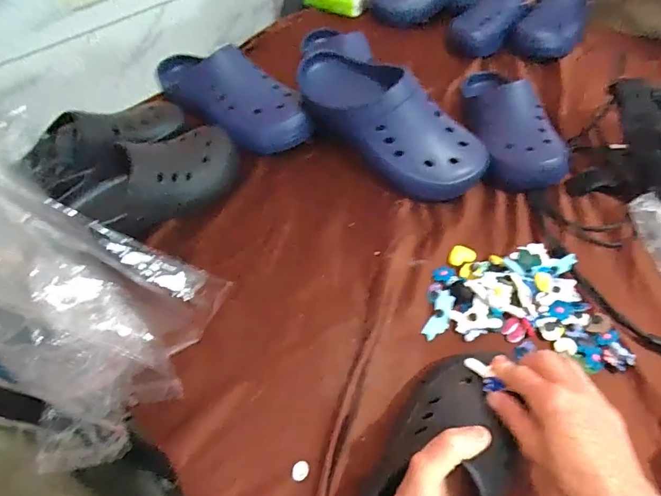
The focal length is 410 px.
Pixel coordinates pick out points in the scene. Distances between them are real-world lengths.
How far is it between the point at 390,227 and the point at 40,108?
120.3cm

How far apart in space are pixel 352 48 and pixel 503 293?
17.74 inches

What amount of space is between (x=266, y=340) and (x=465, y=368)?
0.22 meters

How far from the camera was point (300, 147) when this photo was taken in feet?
2.17

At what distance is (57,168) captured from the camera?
53.2 cm

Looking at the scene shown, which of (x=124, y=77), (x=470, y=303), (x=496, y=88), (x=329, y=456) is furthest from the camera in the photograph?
(x=124, y=77)

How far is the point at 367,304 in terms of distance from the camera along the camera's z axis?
485 millimetres

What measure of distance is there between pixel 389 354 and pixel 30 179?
0.48 metres

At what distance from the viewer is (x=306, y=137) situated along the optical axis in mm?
644

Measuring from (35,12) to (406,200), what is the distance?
52.49 inches

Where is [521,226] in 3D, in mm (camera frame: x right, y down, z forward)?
(261, -29, 540)

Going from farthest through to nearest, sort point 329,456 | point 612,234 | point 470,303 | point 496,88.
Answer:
point 496,88
point 612,234
point 470,303
point 329,456

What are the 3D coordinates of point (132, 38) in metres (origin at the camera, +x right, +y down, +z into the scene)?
(-0.683, -0.726, 1.460)

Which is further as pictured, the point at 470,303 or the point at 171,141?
the point at 171,141

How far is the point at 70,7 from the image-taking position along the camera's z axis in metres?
1.30

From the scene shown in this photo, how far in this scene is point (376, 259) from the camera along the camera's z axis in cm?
52.0

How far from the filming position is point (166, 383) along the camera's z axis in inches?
16.91

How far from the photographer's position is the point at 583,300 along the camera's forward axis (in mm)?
470

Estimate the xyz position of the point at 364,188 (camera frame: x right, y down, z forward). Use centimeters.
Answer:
(5.2, -9.0, 61.6)

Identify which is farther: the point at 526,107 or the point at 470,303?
the point at 526,107

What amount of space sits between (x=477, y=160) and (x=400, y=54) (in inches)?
13.63

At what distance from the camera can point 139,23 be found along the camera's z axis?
57.44 inches
